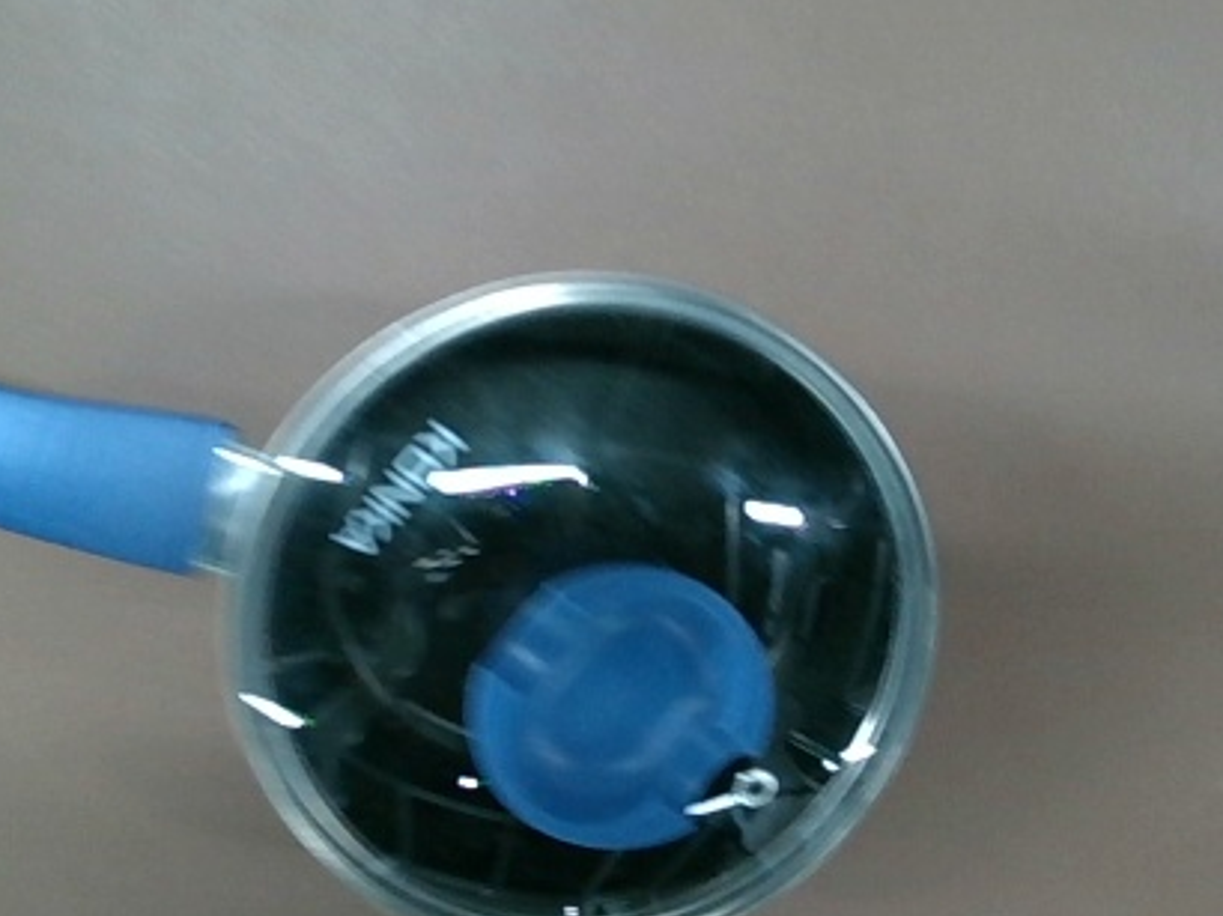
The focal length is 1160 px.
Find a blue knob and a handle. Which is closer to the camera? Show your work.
Blue knob: at (624, 690), depth ≈ 22.6 cm
Handle: at (108, 481), depth ≈ 26.4 cm
Compare the depths: 22.6 < 26.4
Closer: blue knob
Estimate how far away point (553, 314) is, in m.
0.256
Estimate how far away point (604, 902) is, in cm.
30.4
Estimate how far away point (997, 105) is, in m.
0.338
